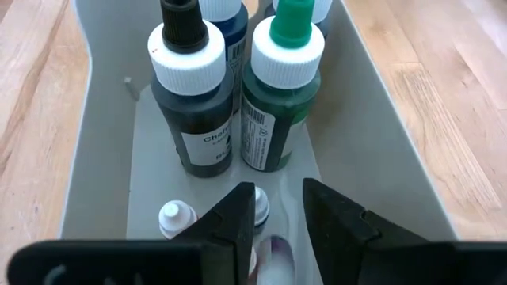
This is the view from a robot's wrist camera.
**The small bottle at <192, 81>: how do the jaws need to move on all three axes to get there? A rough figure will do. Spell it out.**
Left by three centimetres, then up by five centimetres, then back by one centimetre.

